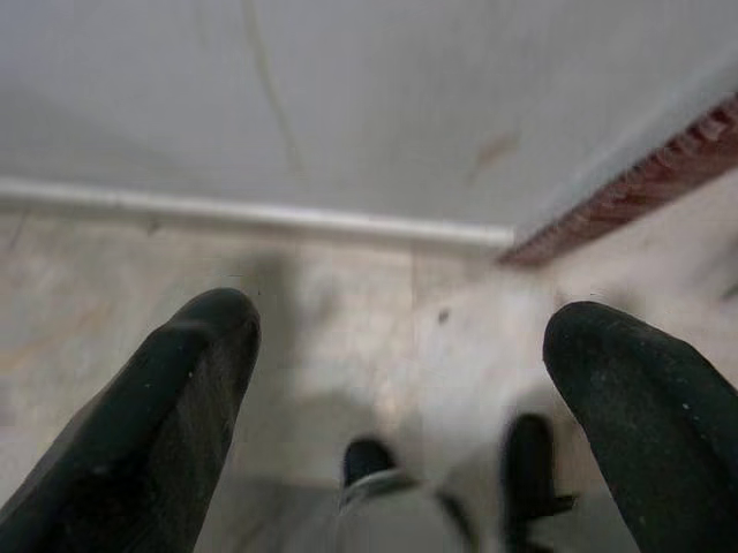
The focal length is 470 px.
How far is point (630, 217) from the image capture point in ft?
1.389

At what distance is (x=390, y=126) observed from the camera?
0.355 meters

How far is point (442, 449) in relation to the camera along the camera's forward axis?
2.126 ft

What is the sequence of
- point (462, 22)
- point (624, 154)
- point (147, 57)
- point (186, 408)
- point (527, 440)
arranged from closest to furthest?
point (186, 408), point (462, 22), point (147, 57), point (624, 154), point (527, 440)

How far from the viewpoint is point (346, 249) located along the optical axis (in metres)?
0.680

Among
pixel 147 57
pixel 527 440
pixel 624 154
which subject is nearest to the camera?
pixel 147 57

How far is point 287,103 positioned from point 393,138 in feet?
0.293

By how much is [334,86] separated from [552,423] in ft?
1.832

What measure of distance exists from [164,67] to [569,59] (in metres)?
0.250

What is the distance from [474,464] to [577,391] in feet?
2.004

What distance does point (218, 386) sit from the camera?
0.079 m

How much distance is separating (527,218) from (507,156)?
0.535ft

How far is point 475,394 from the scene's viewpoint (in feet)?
2.173

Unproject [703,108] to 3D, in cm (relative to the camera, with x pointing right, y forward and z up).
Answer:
(20.4, 28.7, 10.5)

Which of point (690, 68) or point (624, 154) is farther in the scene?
point (624, 154)

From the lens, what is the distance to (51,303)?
0.646 m

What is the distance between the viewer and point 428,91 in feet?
1.004

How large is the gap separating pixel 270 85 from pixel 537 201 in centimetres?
29.0

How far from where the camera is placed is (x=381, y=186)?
47.4 centimetres

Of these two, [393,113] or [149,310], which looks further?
[149,310]

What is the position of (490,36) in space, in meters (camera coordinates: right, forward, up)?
(0.063, 0.248, 0.129)

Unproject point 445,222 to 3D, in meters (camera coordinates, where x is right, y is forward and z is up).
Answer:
(0.090, 0.581, 0.069)

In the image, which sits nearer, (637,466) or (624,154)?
(637,466)
